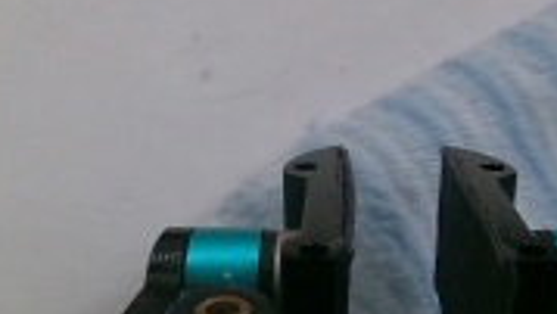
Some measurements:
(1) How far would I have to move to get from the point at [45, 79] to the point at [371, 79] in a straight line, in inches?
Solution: 2.9 in
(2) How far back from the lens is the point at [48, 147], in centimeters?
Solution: 14.1 cm
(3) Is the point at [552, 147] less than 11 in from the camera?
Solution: yes
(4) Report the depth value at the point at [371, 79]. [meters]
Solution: 0.162 m
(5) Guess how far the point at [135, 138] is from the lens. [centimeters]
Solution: 14.4 cm
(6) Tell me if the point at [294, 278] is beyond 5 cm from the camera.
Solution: yes
